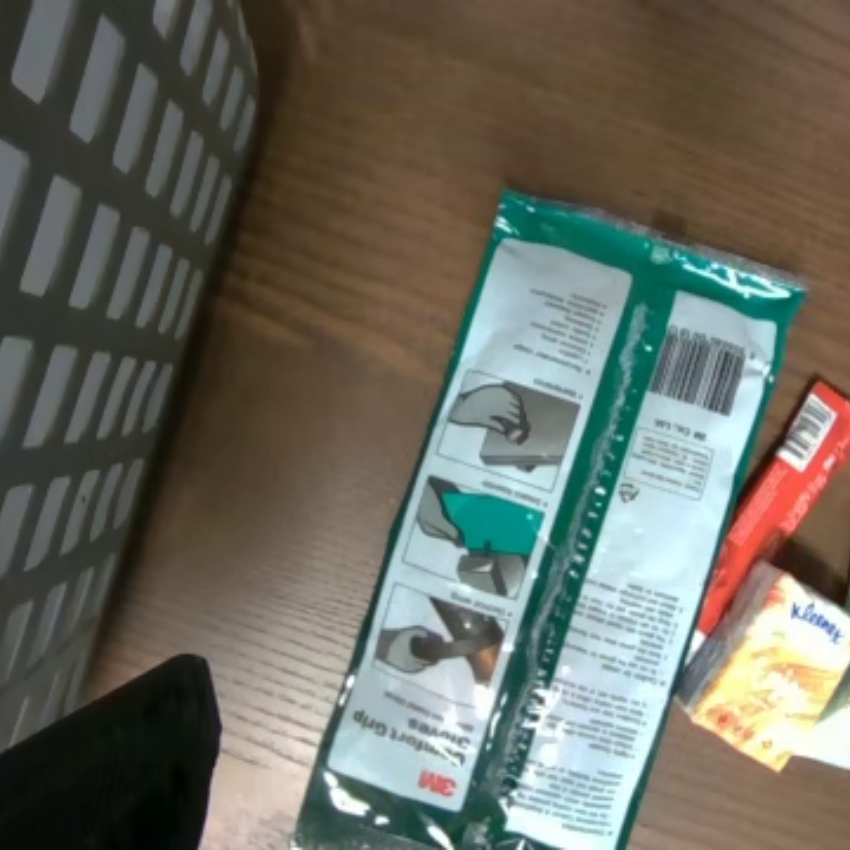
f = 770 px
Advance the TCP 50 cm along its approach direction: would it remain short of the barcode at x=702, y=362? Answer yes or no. no
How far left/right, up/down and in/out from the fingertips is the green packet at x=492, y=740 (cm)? left by 2.0, down by 18.6, forward by 15.8
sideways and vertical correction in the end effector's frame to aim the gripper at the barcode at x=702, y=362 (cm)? right by 6.9, down by 4.8
